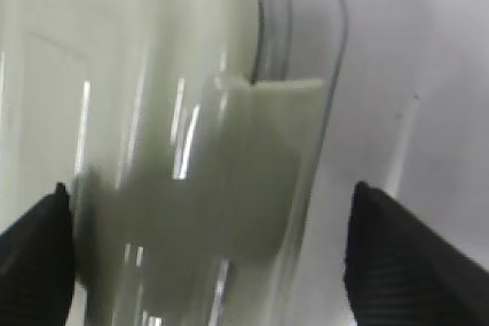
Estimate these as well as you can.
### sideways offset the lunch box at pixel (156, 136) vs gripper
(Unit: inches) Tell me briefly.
Probably 0.4 inches to the left.

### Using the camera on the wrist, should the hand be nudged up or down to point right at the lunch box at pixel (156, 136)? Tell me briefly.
Head up to aim at the lunch box at pixel (156, 136).

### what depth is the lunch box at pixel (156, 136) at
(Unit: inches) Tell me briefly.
That's 3.9 inches.

